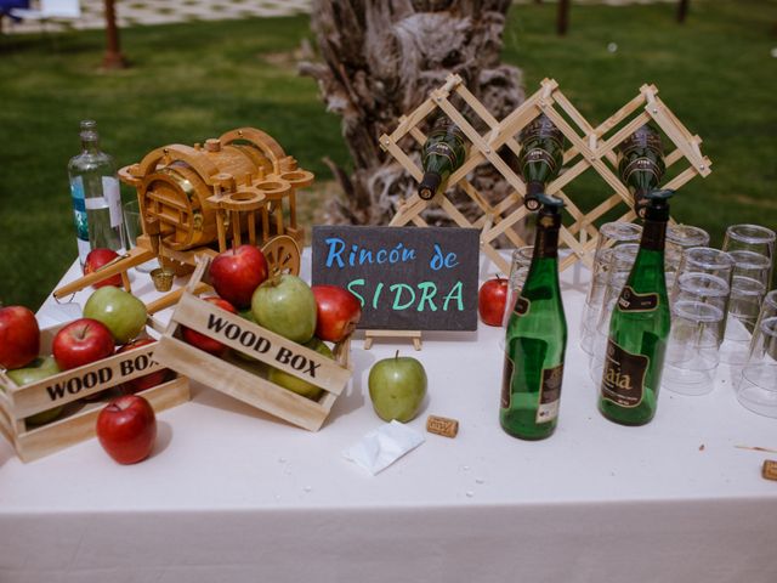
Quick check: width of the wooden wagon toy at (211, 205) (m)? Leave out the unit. 0.221
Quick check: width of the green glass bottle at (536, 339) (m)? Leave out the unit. 0.069
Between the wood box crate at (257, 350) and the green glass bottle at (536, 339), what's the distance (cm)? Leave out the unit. 32.9
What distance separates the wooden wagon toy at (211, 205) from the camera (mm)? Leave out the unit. 1541
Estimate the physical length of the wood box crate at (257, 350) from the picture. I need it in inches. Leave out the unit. 8.4
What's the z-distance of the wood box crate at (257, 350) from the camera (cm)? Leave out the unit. 130.6
